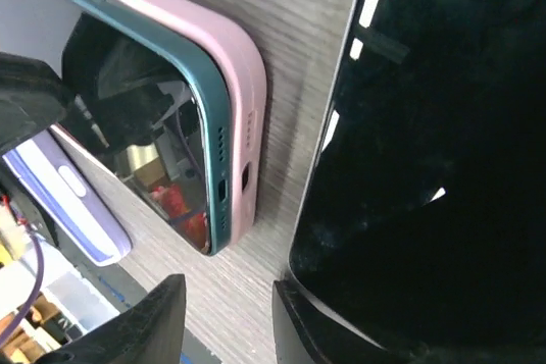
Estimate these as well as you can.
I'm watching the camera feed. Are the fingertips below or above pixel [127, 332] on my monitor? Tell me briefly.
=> The fingertips appear above pixel [127, 332] in the camera image.
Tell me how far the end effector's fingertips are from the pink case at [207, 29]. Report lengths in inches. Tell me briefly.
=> Something like 3.5 inches.
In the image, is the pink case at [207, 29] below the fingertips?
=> No.
